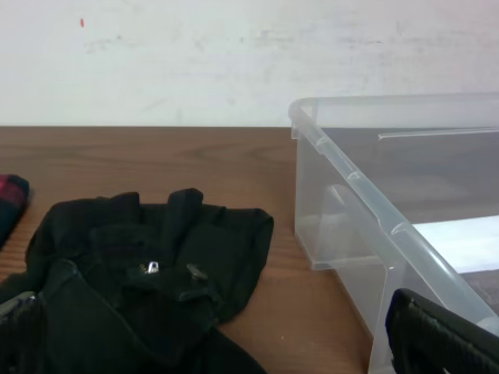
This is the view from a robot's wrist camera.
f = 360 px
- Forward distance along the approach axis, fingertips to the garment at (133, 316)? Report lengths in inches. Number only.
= 3.2
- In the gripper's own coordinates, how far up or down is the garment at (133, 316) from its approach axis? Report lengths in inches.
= 3.5 down
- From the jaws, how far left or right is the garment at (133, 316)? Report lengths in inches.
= 1.7 left
